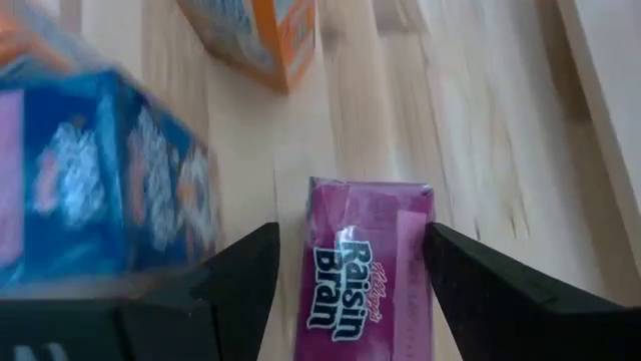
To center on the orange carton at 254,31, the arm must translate left.
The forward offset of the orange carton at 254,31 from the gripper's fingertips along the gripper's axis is eighty-nine millimetres.
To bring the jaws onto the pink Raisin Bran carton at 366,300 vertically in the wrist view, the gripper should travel fourteen millimetres down.
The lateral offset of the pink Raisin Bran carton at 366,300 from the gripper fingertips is four millimetres right.
